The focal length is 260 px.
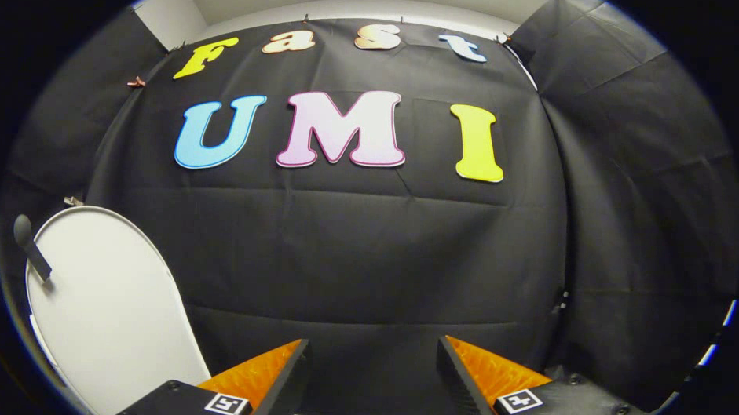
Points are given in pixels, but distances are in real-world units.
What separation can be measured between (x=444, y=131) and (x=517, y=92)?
0.467 meters

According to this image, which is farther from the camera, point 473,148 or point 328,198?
point 473,148

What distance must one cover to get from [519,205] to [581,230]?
23.9 centimetres

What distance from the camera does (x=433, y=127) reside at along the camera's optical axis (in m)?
0.757

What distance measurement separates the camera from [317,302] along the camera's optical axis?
0.584m

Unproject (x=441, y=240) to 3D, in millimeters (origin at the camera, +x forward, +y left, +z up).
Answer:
(655, -191, -97)

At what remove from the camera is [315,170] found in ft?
2.267

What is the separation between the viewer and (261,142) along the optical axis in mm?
708

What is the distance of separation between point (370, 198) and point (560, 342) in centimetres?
83.0

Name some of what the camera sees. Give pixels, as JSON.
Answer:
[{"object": "toilet lid", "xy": [103, 313]}]

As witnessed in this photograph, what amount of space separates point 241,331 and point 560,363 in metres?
1.011

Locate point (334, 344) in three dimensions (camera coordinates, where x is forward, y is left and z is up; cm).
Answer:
(55.2, 9.2, -38.9)

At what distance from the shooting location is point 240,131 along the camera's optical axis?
0.714 metres

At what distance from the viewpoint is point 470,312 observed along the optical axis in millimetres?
599

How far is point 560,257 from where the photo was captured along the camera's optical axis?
0.644 metres

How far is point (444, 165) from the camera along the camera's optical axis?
0.721 metres

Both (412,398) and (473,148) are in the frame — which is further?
(473,148)
